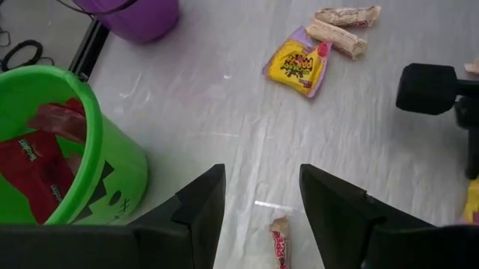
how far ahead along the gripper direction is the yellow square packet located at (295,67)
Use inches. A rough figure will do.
around 9 inches

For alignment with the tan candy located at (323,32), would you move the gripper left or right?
right

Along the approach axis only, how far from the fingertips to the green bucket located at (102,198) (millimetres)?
around 81 millimetres

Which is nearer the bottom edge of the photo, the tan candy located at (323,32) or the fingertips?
the fingertips

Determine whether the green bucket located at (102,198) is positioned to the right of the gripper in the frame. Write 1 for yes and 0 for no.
0

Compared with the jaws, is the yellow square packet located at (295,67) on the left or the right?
right

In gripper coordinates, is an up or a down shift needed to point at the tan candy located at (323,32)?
up

